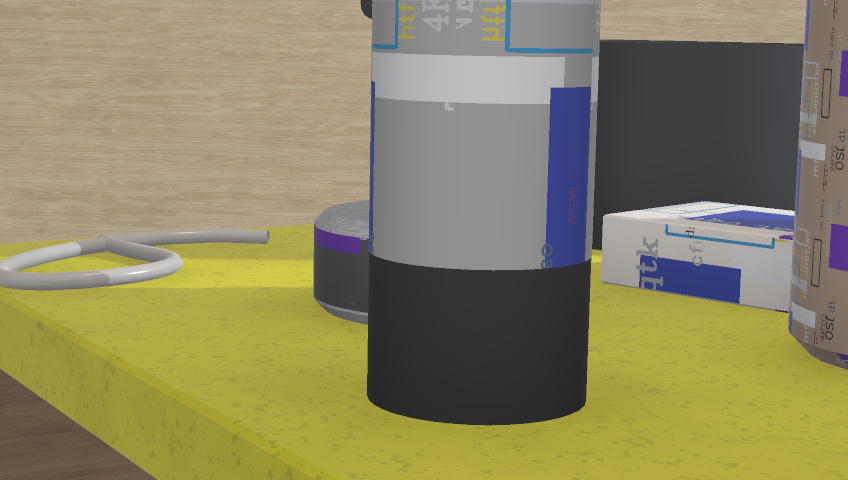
the box seen at 703,252 distance to camera: 55 centimeters
point 648,265 distance to camera: 57 centimeters
depth of point 763,265: 54 centimeters
nearer of point 603,8 and point 778,317: Point 778,317
point 631,83 vs point 376,386 closest: Point 376,386
